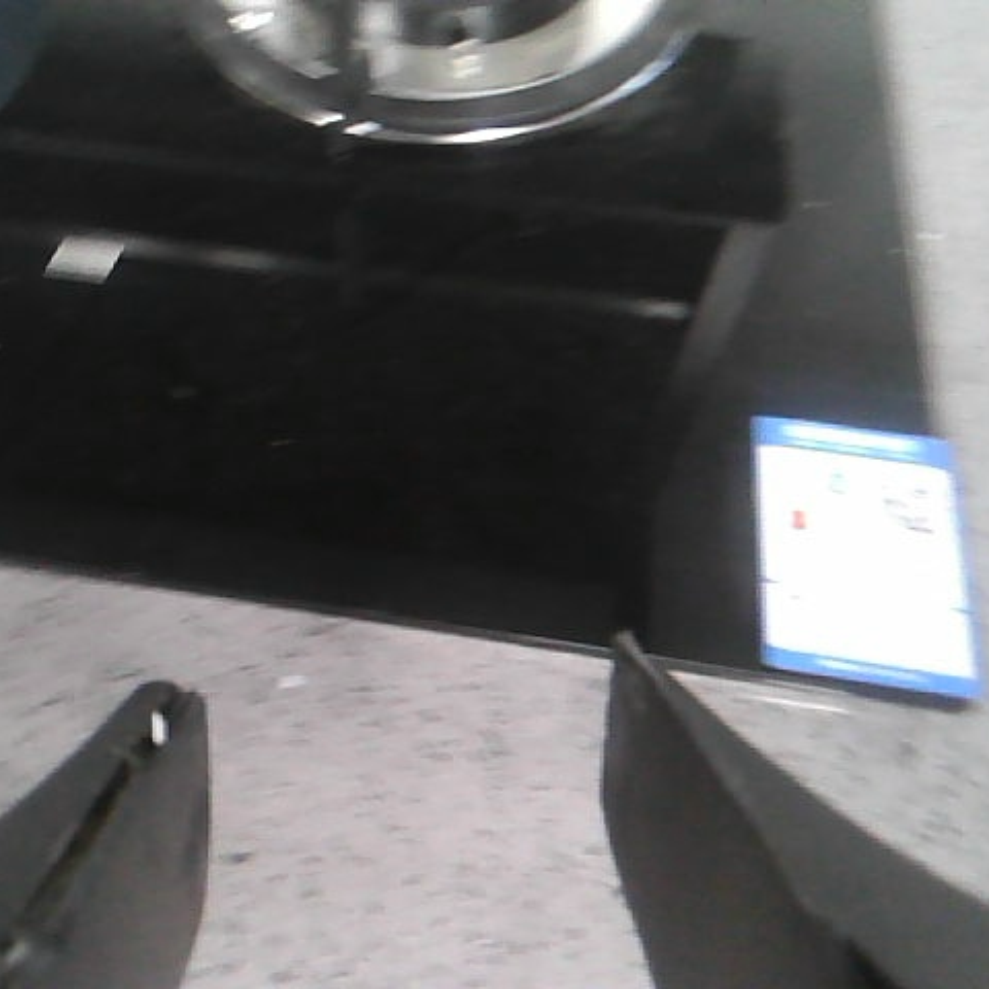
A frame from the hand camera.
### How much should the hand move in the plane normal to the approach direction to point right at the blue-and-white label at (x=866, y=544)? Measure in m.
Shift 0.112m to the right and 0.031m down.

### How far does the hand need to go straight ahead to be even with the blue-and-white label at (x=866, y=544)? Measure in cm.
Estimated 12.5cm.

